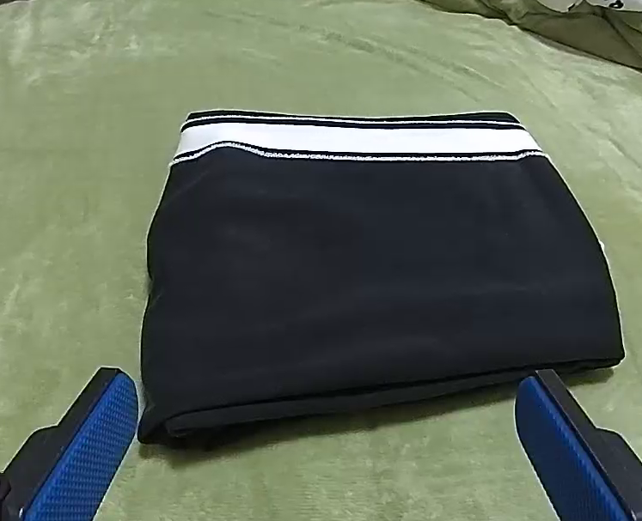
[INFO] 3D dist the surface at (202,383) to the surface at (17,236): 23.9 cm
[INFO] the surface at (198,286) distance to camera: 32.9 cm
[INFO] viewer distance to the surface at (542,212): 39.5 cm
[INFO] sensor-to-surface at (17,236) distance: 39.8 cm
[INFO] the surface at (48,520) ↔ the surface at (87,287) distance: 32.7 cm
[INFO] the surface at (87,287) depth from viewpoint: 37.0 cm
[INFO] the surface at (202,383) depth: 28.3 cm
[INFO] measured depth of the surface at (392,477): 29.8 cm
